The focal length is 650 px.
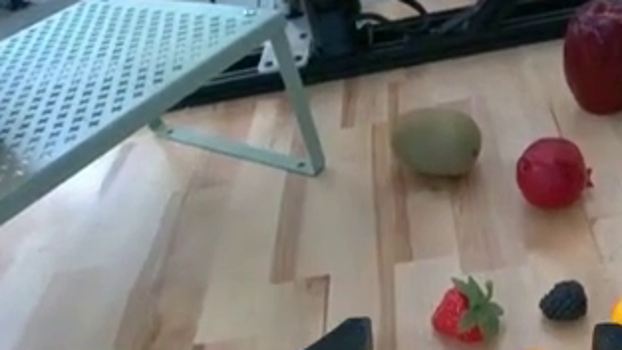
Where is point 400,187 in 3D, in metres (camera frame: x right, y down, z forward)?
(0.070, 0.010, 0.492)

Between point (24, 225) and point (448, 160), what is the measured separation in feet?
1.202

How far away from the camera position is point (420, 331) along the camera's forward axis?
1.222 ft

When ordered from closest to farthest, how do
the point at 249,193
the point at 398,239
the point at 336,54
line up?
the point at 398,239, the point at 249,193, the point at 336,54

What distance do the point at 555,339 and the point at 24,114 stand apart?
0.337m

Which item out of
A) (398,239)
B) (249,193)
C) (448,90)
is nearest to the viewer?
(398,239)

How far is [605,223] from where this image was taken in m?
0.398

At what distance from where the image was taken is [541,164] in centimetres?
40.6

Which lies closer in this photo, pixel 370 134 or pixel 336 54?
pixel 370 134

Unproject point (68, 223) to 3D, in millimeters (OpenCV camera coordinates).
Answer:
(-198, 42, 576)

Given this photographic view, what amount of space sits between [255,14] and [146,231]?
0.633 ft

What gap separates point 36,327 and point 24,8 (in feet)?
13.234

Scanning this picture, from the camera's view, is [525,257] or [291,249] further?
[291,249]

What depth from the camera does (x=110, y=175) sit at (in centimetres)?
62.3

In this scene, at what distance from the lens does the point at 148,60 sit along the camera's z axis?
444mm

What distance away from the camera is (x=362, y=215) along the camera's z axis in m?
0.477

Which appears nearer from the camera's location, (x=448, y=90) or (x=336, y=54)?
(x=448, y=90)

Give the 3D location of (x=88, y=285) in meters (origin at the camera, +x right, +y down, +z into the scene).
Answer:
(-0.160, 0.082, 0.499)

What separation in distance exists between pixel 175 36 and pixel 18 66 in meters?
0.111

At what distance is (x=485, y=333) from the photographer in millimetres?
343

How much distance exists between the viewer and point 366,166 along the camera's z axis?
0.527 metres

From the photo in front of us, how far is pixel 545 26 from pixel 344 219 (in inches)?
11.90

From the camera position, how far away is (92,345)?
1.460ft
